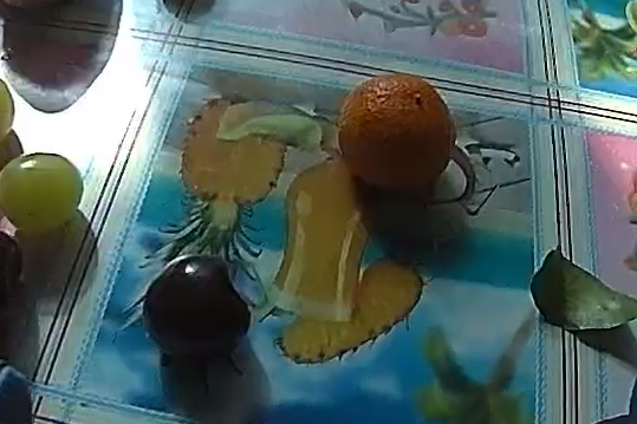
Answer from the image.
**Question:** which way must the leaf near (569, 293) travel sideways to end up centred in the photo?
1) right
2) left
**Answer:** 2

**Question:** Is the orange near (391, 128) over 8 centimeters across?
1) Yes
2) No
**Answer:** 2

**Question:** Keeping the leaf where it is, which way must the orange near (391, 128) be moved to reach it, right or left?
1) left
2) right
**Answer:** 2

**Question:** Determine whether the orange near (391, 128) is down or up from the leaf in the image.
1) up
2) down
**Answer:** 1

